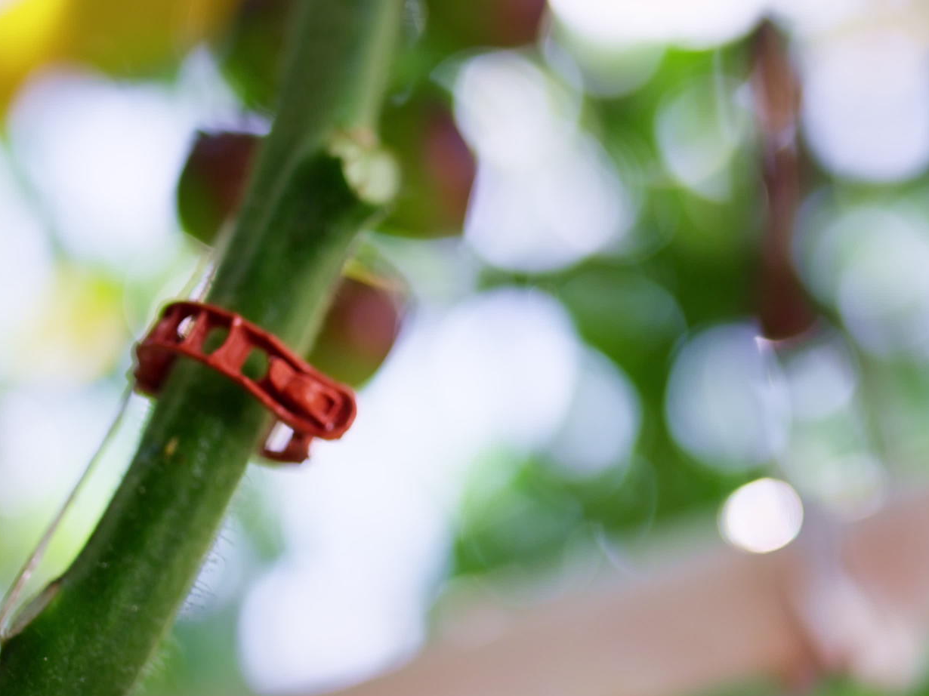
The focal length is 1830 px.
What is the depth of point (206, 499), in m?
0.222
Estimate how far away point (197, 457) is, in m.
0.223
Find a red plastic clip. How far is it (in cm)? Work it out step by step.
Pixel: (228, 358)
Edges: (155, 324), (350, 426)
Size in pixels = √((350 − 155)² + (426 − 324)²) = 220 px
True size ≈ 2.7 cm
Depth = focal length × true size / size in pixels = 1830 × 2.7 / 220 = 22.5 cm
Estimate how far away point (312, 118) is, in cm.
24.8
